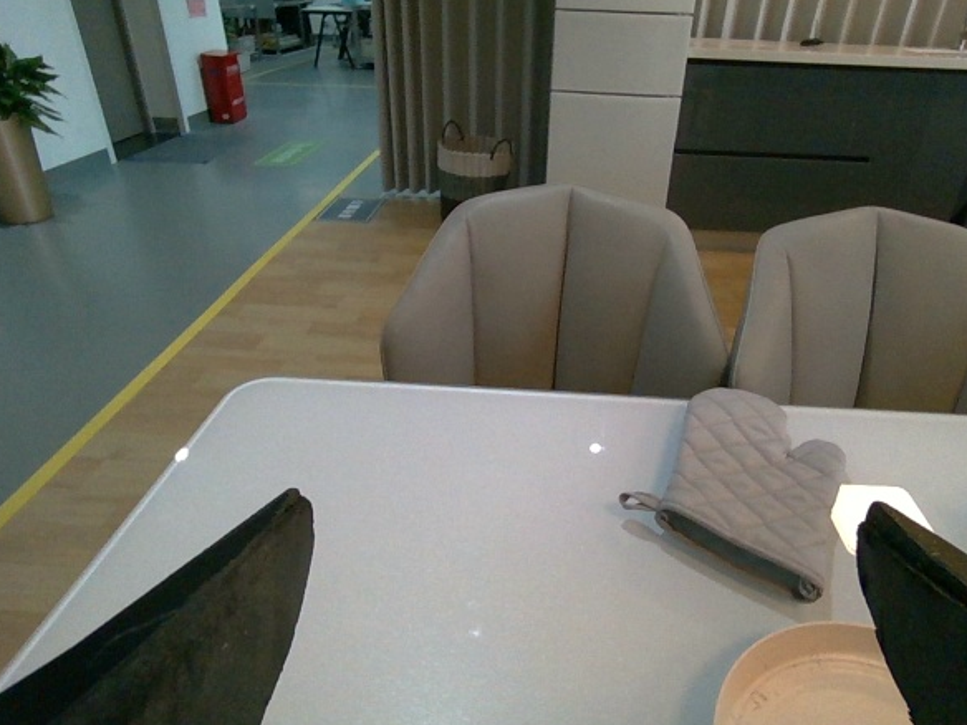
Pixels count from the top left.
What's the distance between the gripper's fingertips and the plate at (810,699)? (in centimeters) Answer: 42.8 cm
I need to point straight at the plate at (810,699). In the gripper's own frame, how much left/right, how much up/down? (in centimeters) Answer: right by 18.5 cm; down by 33.4 cm
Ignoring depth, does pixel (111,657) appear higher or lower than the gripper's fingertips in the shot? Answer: lower
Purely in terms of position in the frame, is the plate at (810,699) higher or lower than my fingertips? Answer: lower
